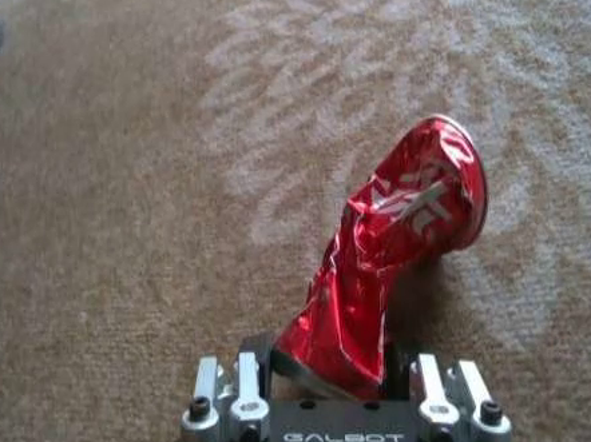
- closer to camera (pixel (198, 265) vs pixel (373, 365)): pixel (373, 365)
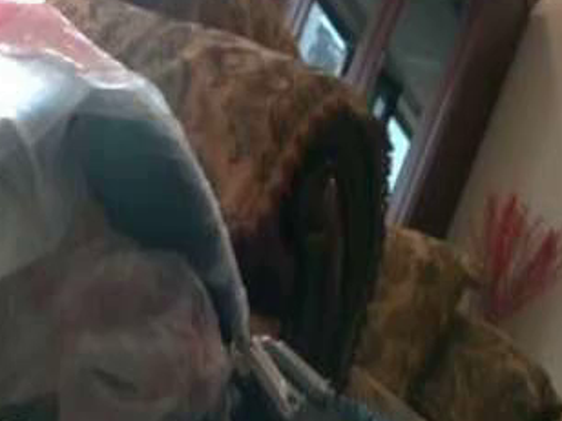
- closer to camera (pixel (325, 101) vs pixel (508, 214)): pixel (325, 101)
